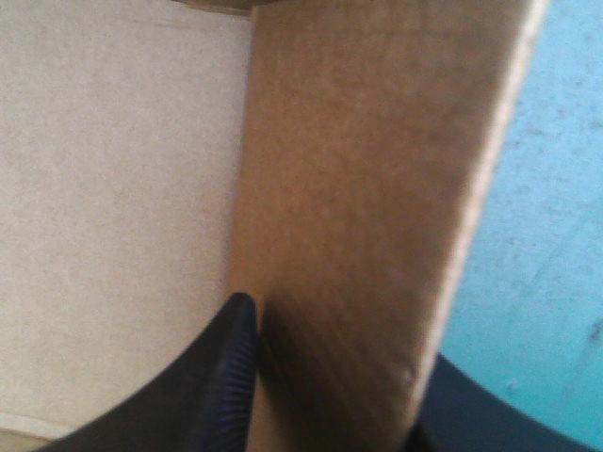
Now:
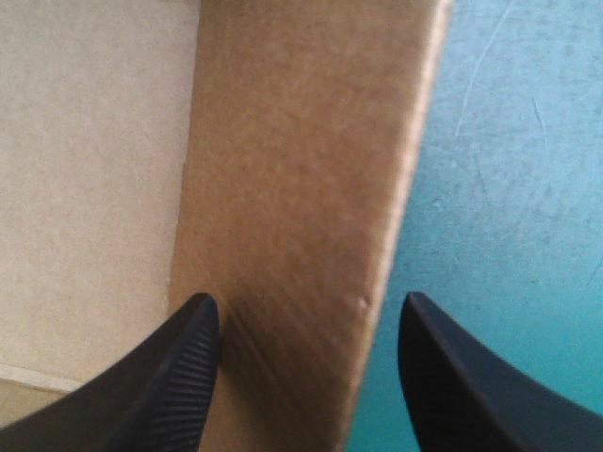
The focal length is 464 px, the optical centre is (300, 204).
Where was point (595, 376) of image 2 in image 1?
out of view
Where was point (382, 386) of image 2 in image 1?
out of view
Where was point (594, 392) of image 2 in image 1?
out of view
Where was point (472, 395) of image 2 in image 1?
on the gripper
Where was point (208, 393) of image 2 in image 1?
on the gripper
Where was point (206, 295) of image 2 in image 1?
on the gripper
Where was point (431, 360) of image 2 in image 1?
on the gripper
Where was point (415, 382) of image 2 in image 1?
on the gripper
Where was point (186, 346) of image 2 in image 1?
on the gripper
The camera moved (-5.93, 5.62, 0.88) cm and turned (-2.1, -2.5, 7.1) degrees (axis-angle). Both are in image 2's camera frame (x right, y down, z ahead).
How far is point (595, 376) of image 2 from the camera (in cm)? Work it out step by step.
Same point in image 1: out of view, so can't triangulate
Depth ≈ 19.1 cm
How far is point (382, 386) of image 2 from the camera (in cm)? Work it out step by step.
Same point in image 1: out of view, so can't triangulate
Depth ≈ 19.7 cm
